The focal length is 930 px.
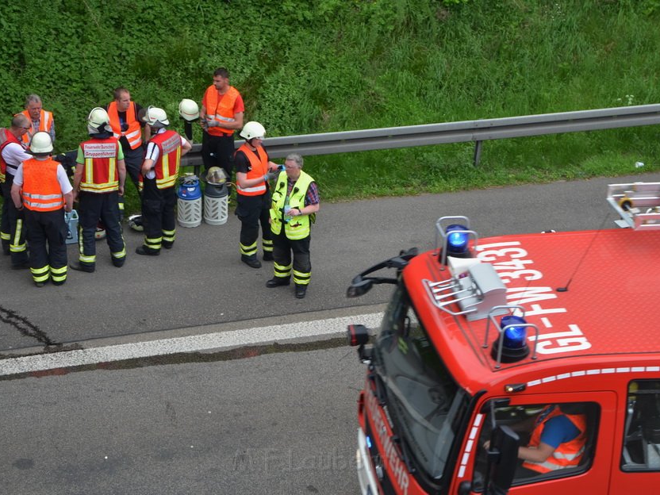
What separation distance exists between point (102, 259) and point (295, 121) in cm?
405

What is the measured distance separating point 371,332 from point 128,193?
446 centimetres

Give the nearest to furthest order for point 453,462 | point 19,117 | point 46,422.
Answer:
point 453,462 < point 46,422 < point 19,117

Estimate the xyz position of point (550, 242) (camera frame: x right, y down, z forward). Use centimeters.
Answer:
(145, -3, 615)

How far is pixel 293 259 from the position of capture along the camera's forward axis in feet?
32.6

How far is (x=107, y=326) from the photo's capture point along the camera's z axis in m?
9.07

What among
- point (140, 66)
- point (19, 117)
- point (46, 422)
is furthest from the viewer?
point (140, 66)

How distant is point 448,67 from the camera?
47.4 ft

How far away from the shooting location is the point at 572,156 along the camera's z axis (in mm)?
13372

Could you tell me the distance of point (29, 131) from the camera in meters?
10.9

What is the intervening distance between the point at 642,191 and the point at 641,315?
1.28 meters

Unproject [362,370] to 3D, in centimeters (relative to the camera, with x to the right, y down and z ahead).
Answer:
(30, 111, 841)

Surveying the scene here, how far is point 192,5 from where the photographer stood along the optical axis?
14182mm

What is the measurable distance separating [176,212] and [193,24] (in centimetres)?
379

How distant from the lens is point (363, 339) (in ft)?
20.2

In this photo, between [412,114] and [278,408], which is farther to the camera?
[412,114]

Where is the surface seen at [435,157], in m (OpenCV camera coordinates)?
(1.46, -1.24, 12.85)

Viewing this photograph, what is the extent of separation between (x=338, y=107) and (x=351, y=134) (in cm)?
155

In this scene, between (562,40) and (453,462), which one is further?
(562,40)

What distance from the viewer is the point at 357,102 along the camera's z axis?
13.7m

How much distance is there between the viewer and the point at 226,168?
471 inches

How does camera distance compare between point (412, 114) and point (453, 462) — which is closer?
point (453, 462)

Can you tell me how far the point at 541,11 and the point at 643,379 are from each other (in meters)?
11.6
